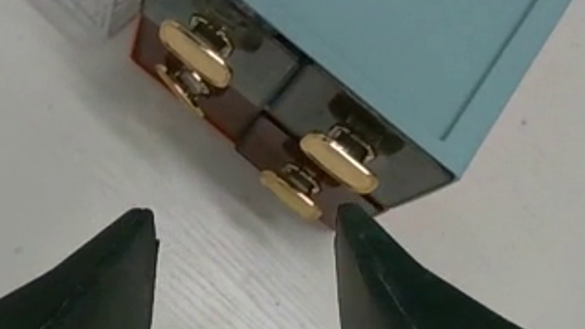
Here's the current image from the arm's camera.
- The brass knob at (x=343, y=155), length end to end? A rough figure will do. Say it as you would aloud.
- Three centimetres
- How broad is the brass knob at (x=343, y=155)? A rough figure will do. Say it as you would aloud.
- Two centimetres
